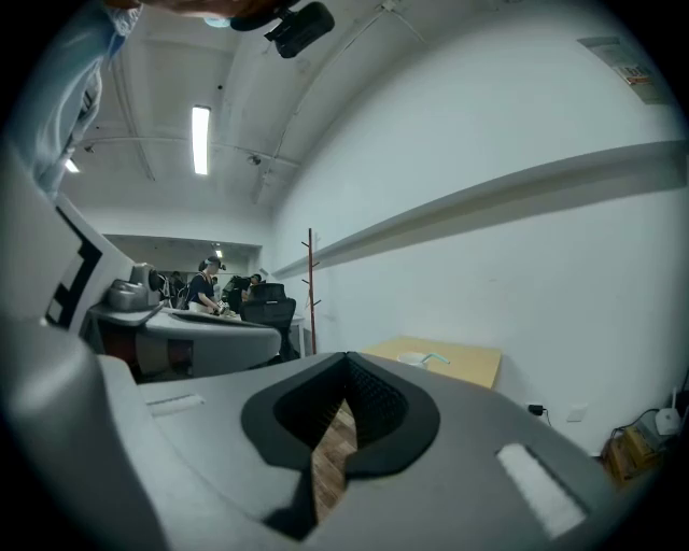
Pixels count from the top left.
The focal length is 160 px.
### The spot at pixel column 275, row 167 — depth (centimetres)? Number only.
234.6

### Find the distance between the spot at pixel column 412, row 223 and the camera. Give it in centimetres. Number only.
96.4

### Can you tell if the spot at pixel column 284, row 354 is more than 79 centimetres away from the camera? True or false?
true

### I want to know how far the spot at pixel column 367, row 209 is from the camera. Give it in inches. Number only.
42.7

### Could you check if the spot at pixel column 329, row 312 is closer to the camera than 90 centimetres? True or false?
false

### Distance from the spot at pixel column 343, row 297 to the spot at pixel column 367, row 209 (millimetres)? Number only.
803

